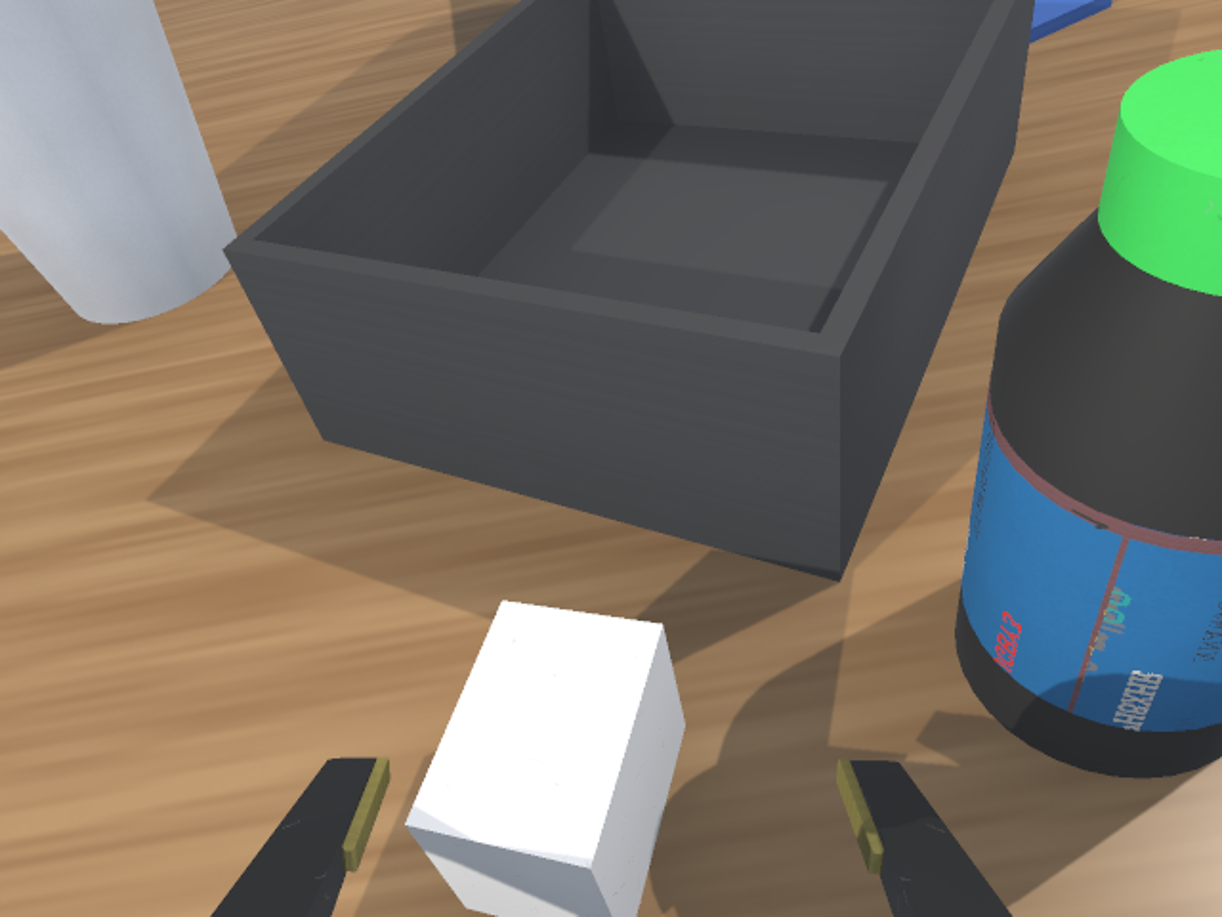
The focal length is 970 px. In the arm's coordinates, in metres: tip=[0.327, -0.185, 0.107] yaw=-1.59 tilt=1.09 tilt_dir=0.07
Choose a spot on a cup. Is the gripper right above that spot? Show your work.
Cup: at (105, 159)
Where the gripper would land if lowered straight down: (633, 826)
Error right in the image ≈ -0.134 m
Error up in the image ≈ 0.172 m
Image right, in the arm's axes = (cos(yaw), sin(yaw)) = (cos(-1.59), sin(-1.59)) = (-0.019, -1.000)
Image up, in the arm's axes = (-sin(yaw), cos(yaw)) = (1.000, -0.019)
Move = error right × image right + error up × image up = -0.134 × (-0.019, -1.000) + 0.172 × (1.000, -0.019) = (0.175, 0.131) m
Target = tip + move = (0.327, -0.185) + (0.175, 0.131) = (0.502, -0.054) m
Distance to move = √(0.175² + 0.131²) = 0.219 m
Lined up (within 0.02 m)? 0.219 ≥ 0.02, so no
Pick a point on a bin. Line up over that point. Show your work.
Bin: at (661, 211)
Where the gripper would land if lowered straight down: (633, 826)
Error right in the image ≈ 0.011 m
Error up in the image ≈ 0.185 m
Image right, in the arm's axes = (cos(yaw), sin(yaw)) = (cos(-1.59), sin(-1.59)) = (-0.019, -1.000)
Image up, in the arm's axes = (-sin(yaw), cos(yaw)) = (1.000, -0.019)
Move = error right × image right + error up × image up = 0.011 × (-0.019, -1.000) + 0.185 × (1.000, -0.019) = (0.185, -0.015) m
Target = tip + move = (0.327, -0.185) + (0.185, -0.015) = (0.512, -0.200) m
Distance to move = √(0.185² + (-0.015)²) = 0.186 m
Lined up before the move (within 0.02 m)? 0.186 ≥ 0.02, so no
